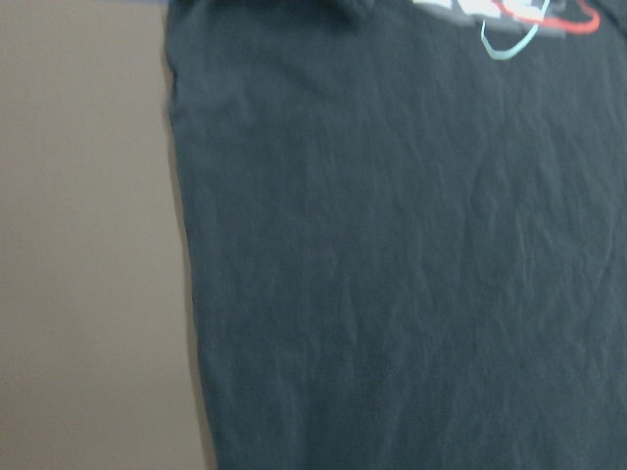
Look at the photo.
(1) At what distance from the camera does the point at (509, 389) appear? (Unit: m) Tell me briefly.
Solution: I'd estimate 0.287 m.
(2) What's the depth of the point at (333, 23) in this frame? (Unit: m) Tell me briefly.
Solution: I'd estimate 0.318 m.
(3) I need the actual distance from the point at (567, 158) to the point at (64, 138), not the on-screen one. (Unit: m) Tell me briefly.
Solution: roughly 0.356 m
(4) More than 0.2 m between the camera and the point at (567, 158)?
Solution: yes
